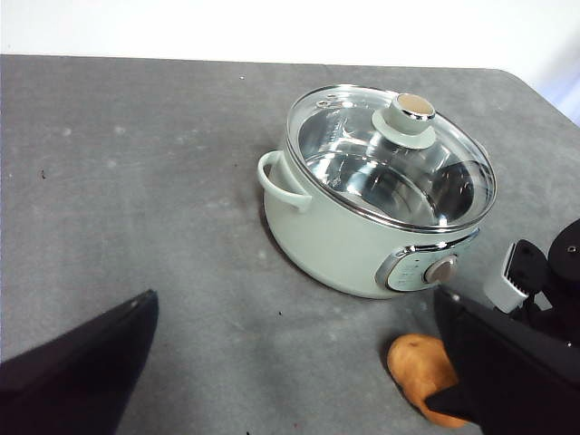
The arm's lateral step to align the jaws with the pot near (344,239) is 4.6 centimeters right.
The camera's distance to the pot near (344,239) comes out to 39.7 centimeters.
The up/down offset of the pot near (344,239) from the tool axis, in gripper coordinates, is 8.7 centimeters down.
